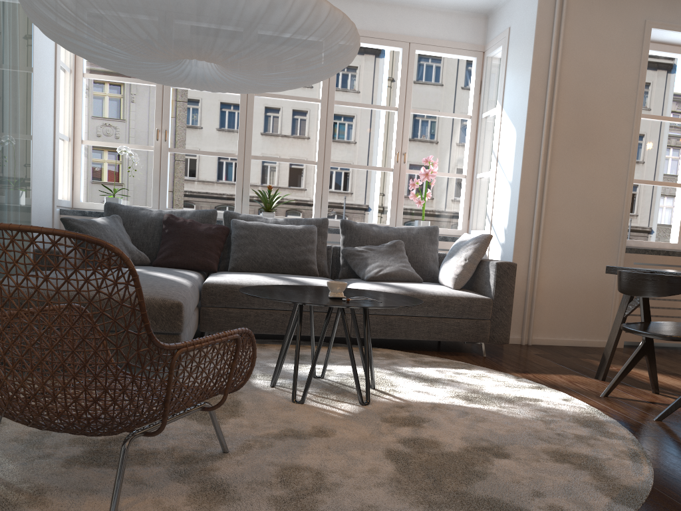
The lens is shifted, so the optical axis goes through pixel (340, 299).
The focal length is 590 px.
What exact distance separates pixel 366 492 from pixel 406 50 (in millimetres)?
4436

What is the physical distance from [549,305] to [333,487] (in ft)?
11.1

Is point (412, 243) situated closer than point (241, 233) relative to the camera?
No

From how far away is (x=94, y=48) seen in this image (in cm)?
251

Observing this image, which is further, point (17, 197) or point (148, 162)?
point (148, 162)

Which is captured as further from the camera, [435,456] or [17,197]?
[17,197]

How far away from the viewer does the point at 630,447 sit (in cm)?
227

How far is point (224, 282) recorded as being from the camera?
3.67 meters

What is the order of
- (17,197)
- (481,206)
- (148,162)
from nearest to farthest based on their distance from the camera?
1. (17,197)
2. (481,206)
3. (148,162)

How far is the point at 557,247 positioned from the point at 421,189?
1999 inches

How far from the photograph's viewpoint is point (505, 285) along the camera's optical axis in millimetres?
3944

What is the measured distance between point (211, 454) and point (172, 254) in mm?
2523

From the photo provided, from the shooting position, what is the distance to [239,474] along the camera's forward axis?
5.80 feet

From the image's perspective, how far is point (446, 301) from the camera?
3.88m

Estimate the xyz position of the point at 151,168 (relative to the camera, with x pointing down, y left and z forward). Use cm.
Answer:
(-1302, 1874, 5845)

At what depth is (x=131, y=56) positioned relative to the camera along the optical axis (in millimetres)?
2517

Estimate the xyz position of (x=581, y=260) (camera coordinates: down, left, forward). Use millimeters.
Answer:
(-310, -1902, 4639)

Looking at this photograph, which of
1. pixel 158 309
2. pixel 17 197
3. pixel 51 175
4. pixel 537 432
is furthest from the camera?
pixel 51 175

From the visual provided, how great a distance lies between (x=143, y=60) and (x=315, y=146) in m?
57.1

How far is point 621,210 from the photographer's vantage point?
183 inches

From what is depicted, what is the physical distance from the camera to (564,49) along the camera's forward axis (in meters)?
4.42

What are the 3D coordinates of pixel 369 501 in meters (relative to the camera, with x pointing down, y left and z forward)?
(0.57, -0.08, 1.65)

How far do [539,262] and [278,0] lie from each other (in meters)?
3.08
